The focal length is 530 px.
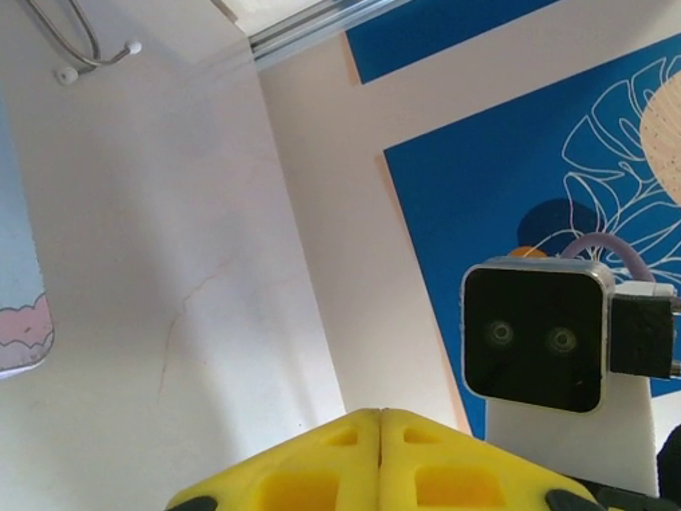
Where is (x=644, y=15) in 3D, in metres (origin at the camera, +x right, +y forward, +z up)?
(0.404, 0.663, 0.319)

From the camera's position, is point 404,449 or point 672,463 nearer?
point 404,449

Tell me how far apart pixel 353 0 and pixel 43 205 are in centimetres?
61.1

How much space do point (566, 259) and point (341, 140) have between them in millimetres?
652

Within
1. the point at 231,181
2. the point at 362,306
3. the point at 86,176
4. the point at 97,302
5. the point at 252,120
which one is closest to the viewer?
the point at 97,302

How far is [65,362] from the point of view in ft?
0.982

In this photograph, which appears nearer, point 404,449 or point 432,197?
point 404,449

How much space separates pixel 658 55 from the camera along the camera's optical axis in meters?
0.651

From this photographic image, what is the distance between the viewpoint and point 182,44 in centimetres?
56.6

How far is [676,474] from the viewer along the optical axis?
0.623 feet

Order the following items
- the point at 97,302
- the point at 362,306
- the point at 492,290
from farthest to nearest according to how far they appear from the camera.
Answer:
the point at 362,306, the point at 97,302, the point at 492,290

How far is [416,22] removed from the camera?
77.1 centimetres

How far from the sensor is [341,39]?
0.808 metres

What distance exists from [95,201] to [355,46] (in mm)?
553

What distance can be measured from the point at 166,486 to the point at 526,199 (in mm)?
540

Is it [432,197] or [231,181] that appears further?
[432,197]

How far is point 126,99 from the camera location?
0.435 metres

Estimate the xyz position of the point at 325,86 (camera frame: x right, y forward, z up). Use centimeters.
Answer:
(-2.3, 80.5, 26.0)

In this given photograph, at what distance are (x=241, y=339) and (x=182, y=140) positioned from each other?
0.634 feet

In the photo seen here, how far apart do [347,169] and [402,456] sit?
714mm

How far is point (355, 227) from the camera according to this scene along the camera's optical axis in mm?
753

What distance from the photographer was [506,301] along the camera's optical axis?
6.20 inches

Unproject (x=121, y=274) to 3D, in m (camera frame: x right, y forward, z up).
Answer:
(-0.147, 0.363, -0.012)
